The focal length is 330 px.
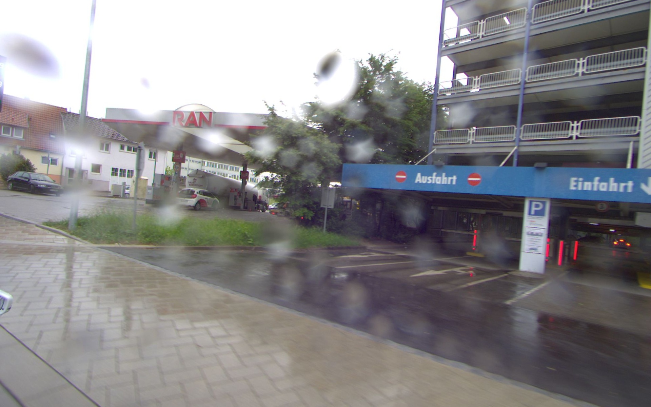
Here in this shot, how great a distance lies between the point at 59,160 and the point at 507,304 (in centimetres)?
4951

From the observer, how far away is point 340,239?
14.1m

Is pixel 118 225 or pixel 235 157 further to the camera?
pixel 235 157

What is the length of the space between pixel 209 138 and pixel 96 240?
1588 centimetres

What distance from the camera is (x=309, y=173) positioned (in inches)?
537

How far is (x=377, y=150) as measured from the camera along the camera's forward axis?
1906 centimetres

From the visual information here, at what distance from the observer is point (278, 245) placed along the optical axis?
11348mm

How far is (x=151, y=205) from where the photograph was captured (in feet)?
71.1

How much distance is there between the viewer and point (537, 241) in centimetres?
1153

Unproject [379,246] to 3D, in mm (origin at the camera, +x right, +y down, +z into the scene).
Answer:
(2436, 1520, 15450)

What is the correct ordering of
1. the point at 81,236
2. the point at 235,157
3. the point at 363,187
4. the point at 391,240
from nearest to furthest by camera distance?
the point at 81,236, the point at 363,187, the point at 391,240, the point at 235,157

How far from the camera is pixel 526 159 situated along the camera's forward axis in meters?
20.0

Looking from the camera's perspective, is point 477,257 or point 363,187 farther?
point 477,257

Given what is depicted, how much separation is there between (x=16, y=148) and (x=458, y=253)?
46.3 meters

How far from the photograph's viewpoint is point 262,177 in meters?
14.9

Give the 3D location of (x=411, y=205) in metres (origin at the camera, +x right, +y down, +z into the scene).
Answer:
(6.37, -0.56, 25.13)

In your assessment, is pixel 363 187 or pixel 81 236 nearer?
pixel 81 236

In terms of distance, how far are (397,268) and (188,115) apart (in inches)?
593

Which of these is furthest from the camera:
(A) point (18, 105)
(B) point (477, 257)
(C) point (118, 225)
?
(A) point (18, 105)

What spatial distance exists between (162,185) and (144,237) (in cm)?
1569

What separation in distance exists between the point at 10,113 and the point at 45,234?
43469 millimetres

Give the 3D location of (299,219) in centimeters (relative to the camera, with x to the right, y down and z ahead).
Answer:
(-123, 29, 1509)

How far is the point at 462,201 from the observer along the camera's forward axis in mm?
19845
